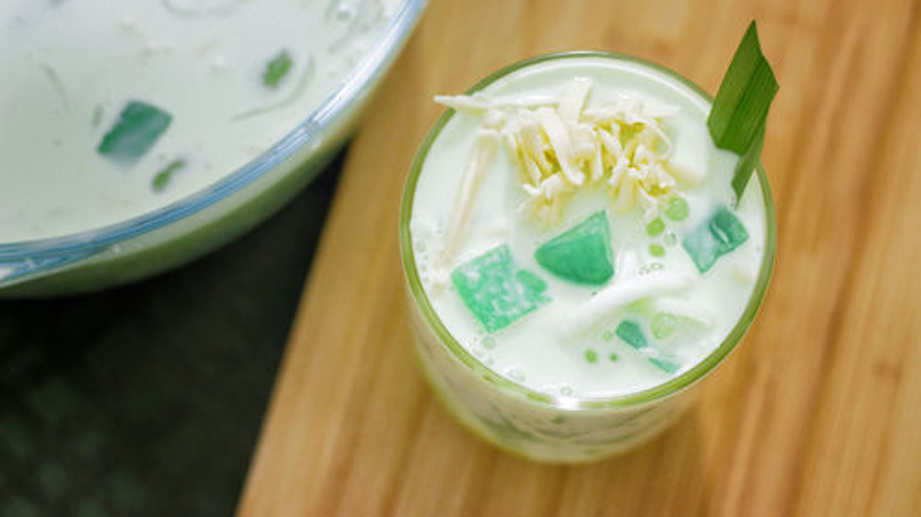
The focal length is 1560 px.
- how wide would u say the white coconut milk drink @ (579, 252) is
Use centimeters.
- 7.9 cm
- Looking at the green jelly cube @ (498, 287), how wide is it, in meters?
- 0.017 m
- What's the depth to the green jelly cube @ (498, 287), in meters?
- 0.334 m
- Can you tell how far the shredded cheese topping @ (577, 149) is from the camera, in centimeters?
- 33.5 cm
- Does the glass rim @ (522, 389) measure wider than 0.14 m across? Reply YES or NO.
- NO
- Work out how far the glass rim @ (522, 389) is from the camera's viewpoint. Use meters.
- 0.326 m
